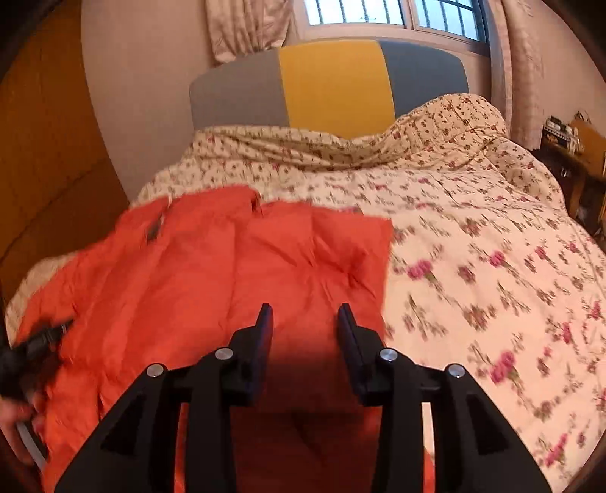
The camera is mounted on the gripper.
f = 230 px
**Question:** What depth does the camera see the spot at (402,253) at (meters)?
**Answer:** ~0.219 m.

**Question:** What's the camera-distance offset of the grey-and-yellow padded headboard at (333,83) beyond the spot at (297,382) (meters)?
**Answer:** ~0.548 m.

**Question:** Estimate how far from the lens the spot at (270,216) is. (Unit: meters)
**Answer:** ~0.214 m.

**Question:** Quick one: depth of the spot at (349,232) (meters)?
**Answer:** ~0.186 m.

**Question:** If I'm looking through this camera, how far away is the spot at (131,304) (meters)?
**Answer:** ~0.151 m.

**Question:** Not the pixel distance, the real one: how far is the grey-and-yellow padded headboard at (333,83) from the spot at (297,382) (meters)?
**Answer:** ~0.868 m.

